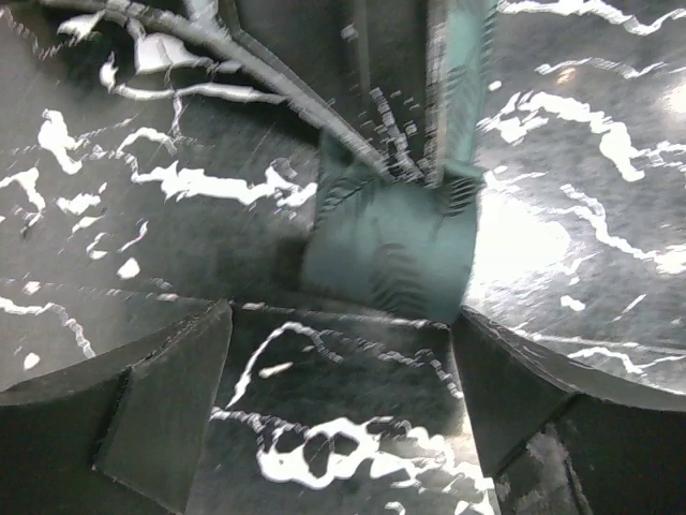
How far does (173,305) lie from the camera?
153mm

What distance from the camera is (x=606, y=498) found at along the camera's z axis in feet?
0.22

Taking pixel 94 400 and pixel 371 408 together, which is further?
pixel 371 408

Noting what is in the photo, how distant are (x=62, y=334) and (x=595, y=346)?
0.20 meters

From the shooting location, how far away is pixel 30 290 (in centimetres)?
15.1

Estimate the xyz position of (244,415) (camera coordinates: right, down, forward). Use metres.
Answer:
(-0.037, 0.057, 0.154)

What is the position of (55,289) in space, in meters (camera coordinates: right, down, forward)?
(-0.106, 0.010, 0.151)

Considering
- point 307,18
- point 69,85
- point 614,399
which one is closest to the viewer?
point 614,399

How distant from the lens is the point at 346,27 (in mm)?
108

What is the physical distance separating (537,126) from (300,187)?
0.09 m

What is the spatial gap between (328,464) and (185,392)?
0.231 feet

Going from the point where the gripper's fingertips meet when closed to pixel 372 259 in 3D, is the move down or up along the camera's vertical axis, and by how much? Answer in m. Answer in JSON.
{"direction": "up", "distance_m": 0.020}

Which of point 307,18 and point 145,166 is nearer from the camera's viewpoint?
point 307,18

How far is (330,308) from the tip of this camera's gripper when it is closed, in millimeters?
7

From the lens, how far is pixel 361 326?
0.15 meters

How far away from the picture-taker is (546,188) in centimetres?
15.7

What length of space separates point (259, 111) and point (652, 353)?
0.17 metres

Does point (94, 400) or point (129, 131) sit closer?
point (94, 400)

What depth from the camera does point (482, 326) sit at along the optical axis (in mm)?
120

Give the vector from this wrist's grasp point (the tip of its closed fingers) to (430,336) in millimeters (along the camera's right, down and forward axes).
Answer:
(34, 9, 7)

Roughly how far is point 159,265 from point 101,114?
5.9 centimetres

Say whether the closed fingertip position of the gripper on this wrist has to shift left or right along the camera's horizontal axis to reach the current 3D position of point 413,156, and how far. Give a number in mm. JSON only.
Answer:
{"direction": "right", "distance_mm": 23}

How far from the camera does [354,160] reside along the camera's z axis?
0.14m

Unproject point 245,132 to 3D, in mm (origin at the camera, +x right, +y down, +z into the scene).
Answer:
(-36, -47, 153)

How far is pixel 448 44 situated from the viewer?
0.353 ft

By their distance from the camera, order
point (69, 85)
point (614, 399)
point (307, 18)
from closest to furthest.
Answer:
point (614, 399), point (307, 18), point (69, 85)
